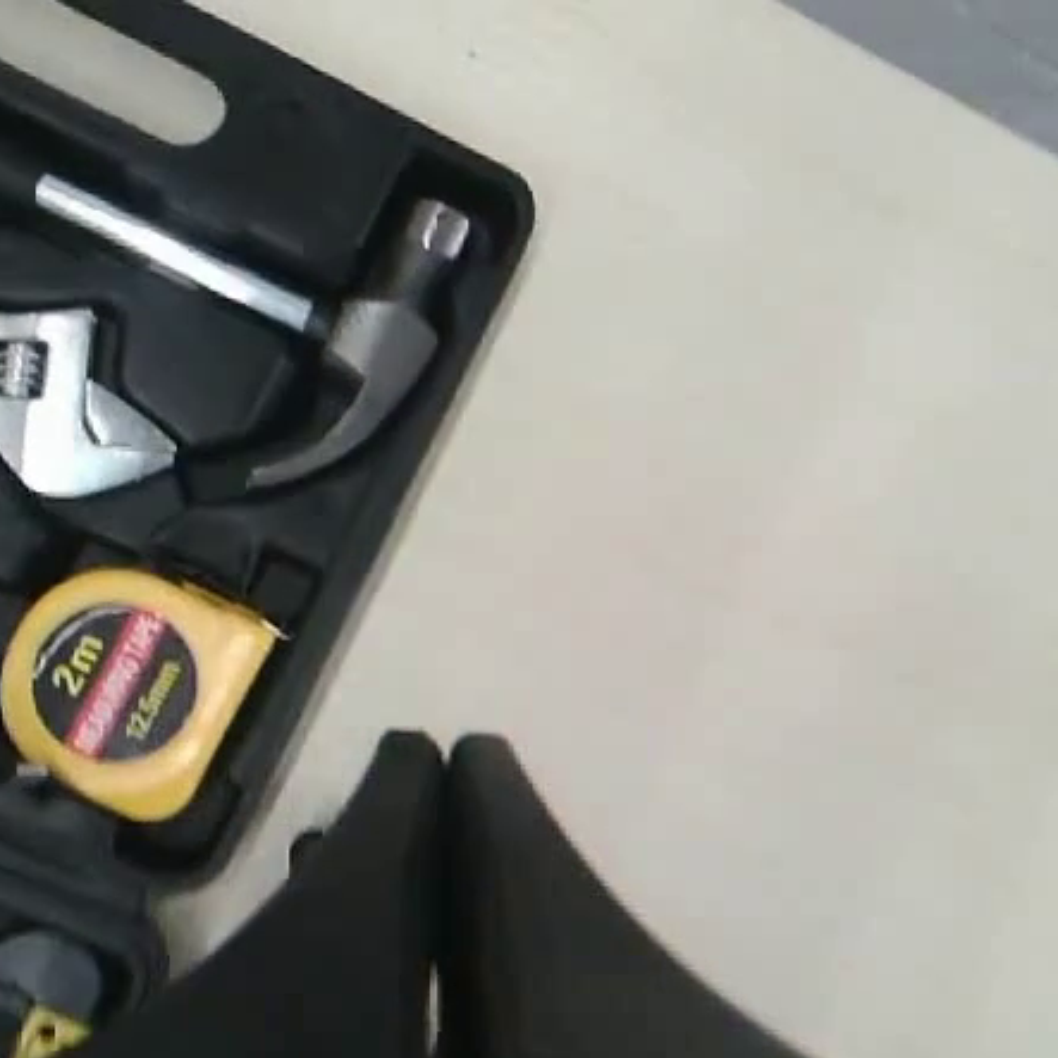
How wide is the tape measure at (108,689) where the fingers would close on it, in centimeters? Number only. 5.5
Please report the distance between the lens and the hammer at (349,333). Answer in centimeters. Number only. 30.5
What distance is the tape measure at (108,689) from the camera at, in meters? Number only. 0.281
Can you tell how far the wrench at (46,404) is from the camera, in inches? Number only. 11.5
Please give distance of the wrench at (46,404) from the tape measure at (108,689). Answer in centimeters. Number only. 7.2
